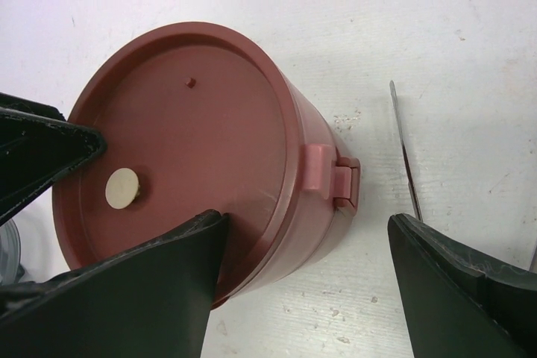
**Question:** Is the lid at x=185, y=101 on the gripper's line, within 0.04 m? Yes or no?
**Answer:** No

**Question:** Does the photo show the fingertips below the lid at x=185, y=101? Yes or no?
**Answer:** Yes.

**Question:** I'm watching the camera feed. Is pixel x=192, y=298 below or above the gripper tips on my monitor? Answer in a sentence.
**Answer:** Pixel x=192, y=298 appears below the gripper tips in the photo.

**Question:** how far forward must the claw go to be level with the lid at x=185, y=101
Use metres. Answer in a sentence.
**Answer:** Measured along the approach axis, the fingertips are short of the lid at x=185, y=101 by 0.055 m.

